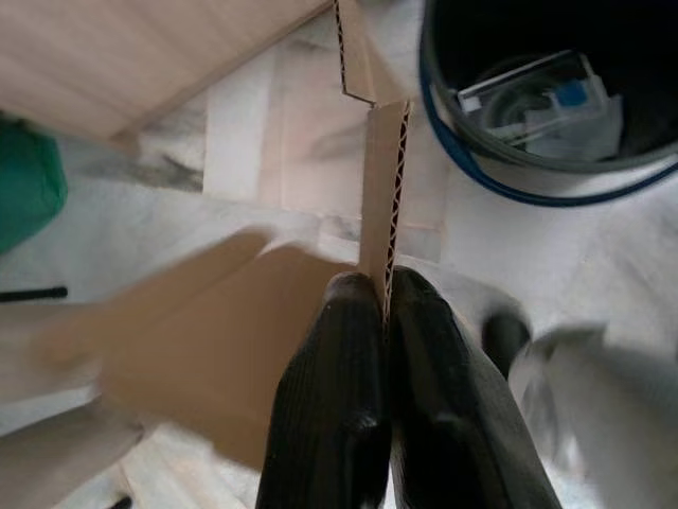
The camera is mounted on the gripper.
**Question:** how far apart the spot at (343, 218) and the spot at (230, 479)
I need it in mm.
**Answer:** 504 millimetres.

**Question:** Is it the spot at (15, 161) or the spot at (492, 265) that's farther from the camera?
**Answer:** The spot at (15, 161).

**Question:** The spot at (343, 218) — depth, in mm?
**Answer:** 721 millimetres.

**Question:** The spot at (15, 161) from the spot at (513, 242), distance, in mm?
**Answer:** 898 millimetres.

